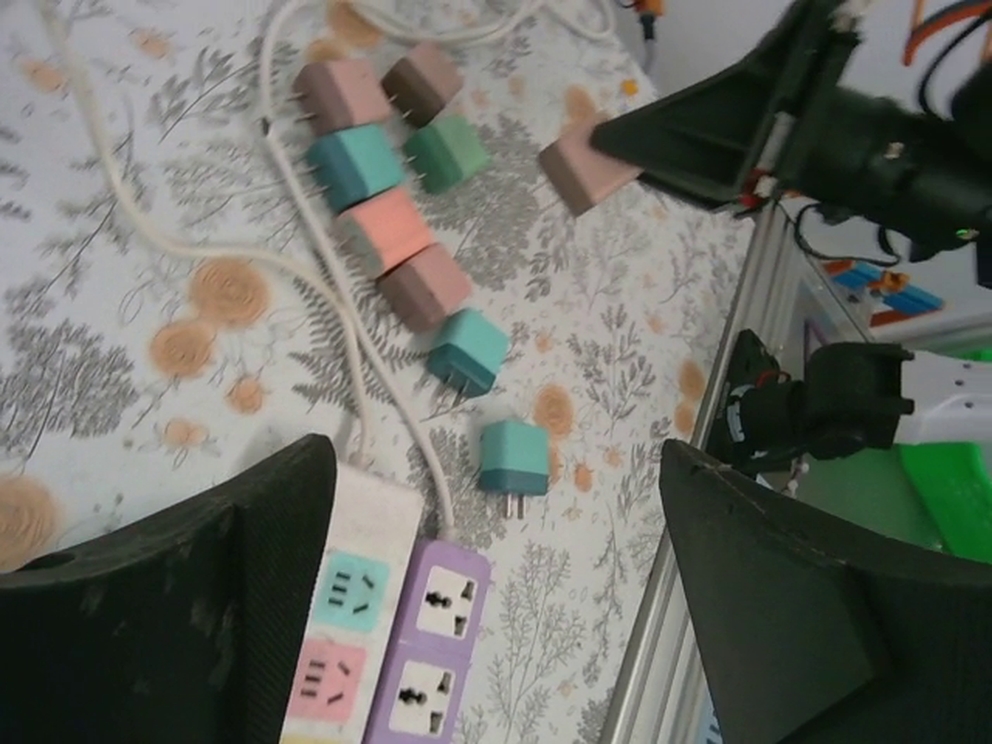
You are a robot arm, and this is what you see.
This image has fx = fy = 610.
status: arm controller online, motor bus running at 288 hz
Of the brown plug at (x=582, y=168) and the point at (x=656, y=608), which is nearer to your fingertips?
The brown plug

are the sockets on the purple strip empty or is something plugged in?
the purple strip's sockets that are in view are empty.

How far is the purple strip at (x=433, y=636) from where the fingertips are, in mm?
221 millimeters

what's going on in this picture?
a robot arm is holding a small pinkish-brown block above a floral-patterned table with colorful plugs, cables and two power strips on it.

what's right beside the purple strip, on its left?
a white power strip with colored sockets

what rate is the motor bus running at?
288 hz

